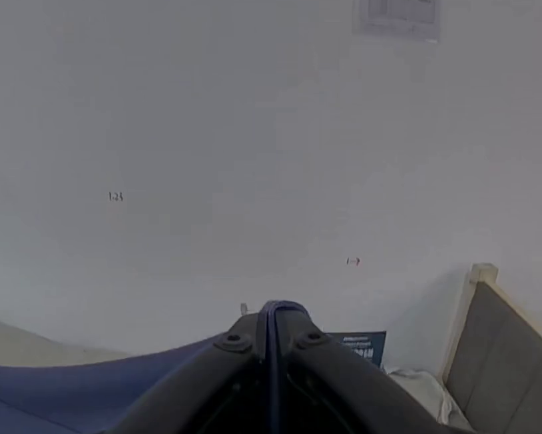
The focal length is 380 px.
Question: When you look at this picture and think about how far things are from the camera, which would you say is nearer, the spot at (x=369, y=339) or the spot at (x=303, y=95)?
A. the spot at (x=303, y=95)
B. the spot at (x=369, y=339)
Answer: A. the spot at (x=303, y=95)

Question: I need to know: is the spot at (x=48, y=224) over 0.6m from the camera?
A. Yes
B. No
Answer: A. Yes

Question: From the camera, how far is the spot at (x=447, y=287)?
A. 0.978m
B. 0.656m
C. 2.178m
D. 1.460m
Answer: A. 0.978m

Question: What's the range from the camera to the spot at (x=244, y=93)?
A. 0.382m
B. 0.836m
Answer: B. 0.836m

Question: How much distance separates the camera from the spot at (x=222, y=240)?
A. 0.126m
B. 0.247m
C. 0.481m
D. 0.939m
Answer: D. 0.939m

Question: The spot at (x=146, y=23) — depth?
A. 0.442m
B. 1.393m
C. 0.784m
D. 0.249m
Answer: C. 0.784m

